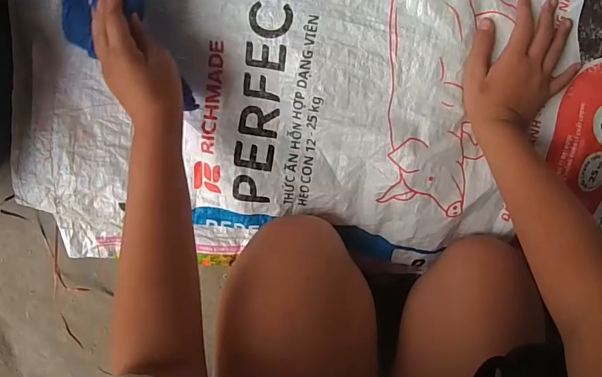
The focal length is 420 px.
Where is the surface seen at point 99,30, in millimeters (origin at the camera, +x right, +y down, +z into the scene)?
(-188, -147, 338)

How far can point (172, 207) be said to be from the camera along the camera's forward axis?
34.9 centimetres

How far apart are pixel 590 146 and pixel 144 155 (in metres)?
0.46

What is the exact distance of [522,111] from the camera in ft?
1.24

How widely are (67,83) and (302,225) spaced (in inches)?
12.27

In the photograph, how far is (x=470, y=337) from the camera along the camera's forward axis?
1.186 ft

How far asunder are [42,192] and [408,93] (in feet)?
1.44

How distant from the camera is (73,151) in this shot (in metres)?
0.43

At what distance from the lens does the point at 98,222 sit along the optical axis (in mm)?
469

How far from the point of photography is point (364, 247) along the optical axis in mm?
474

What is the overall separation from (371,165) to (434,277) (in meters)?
0.13

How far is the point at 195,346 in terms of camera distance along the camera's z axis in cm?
34.4

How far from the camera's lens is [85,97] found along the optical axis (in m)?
0.43

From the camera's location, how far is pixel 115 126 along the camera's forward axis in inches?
17.51

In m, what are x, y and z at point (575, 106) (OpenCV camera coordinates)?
(0.301, -0.096, 0.388)

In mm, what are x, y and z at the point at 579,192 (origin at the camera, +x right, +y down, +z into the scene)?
(317, 0, 406)
